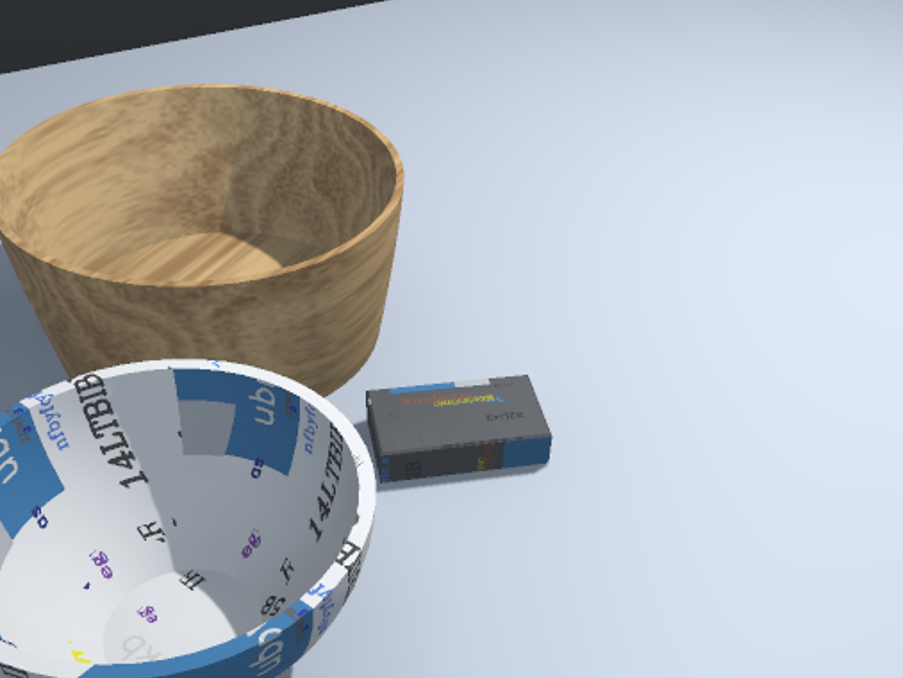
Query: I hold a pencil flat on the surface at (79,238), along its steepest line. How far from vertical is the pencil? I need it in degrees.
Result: Around 9°
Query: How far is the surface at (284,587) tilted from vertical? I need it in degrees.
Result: Around 42°
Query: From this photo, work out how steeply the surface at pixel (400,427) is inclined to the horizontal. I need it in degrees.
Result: Around 0°
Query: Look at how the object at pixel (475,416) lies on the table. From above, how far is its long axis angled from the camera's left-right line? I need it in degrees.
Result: Around 11°
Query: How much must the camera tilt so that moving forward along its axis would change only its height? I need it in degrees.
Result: Around 52°
